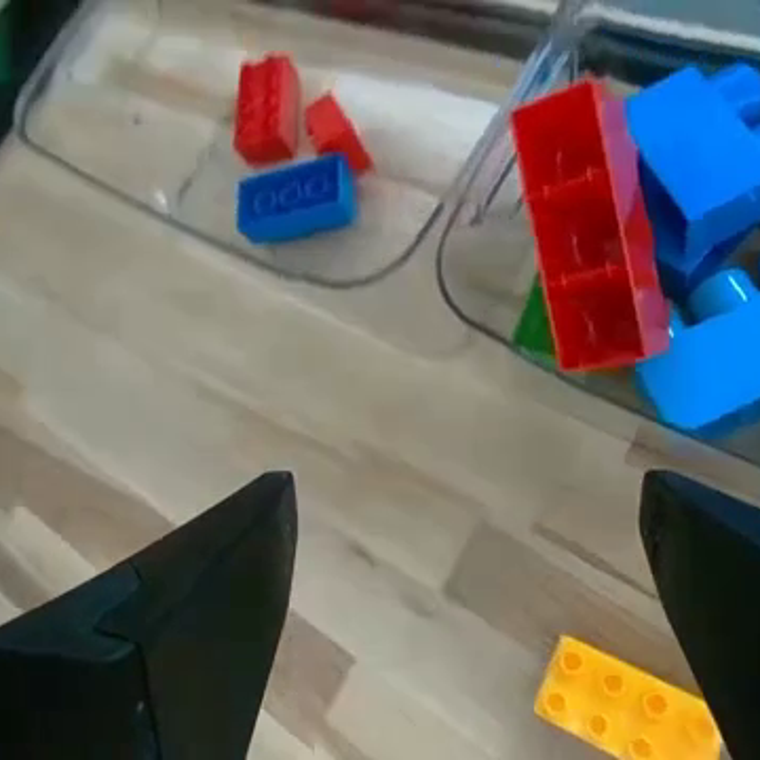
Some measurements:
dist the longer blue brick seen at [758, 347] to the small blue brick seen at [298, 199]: 24.2 cm
